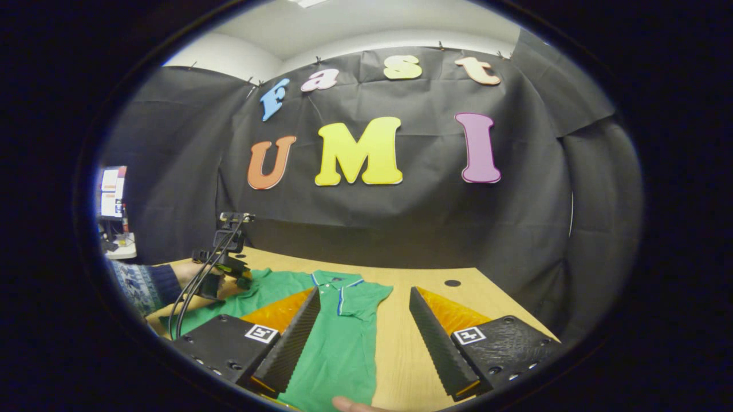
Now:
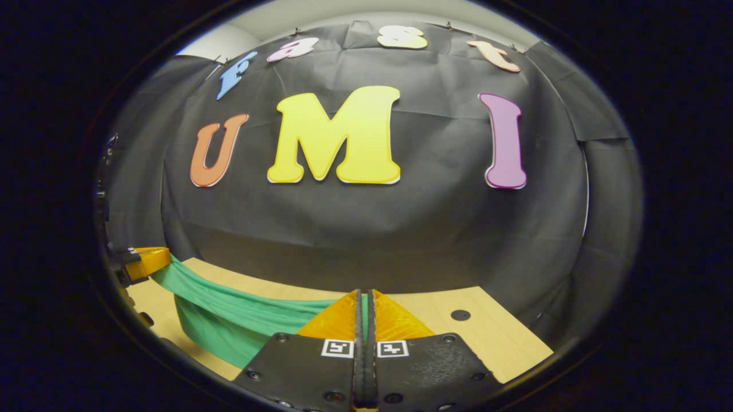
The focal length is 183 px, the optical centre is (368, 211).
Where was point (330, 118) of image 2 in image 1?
[356, 141]
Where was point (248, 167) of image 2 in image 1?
[298, 175]
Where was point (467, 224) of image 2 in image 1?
[452, 210]
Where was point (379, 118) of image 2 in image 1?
[388, 141]
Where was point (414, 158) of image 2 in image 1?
[412, 166]
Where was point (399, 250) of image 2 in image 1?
[404, 228]
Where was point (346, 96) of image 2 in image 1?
[366, 125]
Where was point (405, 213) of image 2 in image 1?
[406, 202]
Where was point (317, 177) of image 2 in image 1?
[350, 181]
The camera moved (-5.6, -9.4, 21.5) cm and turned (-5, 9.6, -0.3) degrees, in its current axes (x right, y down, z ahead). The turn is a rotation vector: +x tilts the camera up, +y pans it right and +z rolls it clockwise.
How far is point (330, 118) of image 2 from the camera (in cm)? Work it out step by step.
Match in image 1: (356, 141)
Lens distortion: too large to triangulate
Estimated depth ≈ 40.7 cm
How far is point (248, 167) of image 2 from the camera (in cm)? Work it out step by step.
Match in image 1: (298, 175)
Lens distortion: too large to triangulate
Estimated depth ≈ 43.3 cm
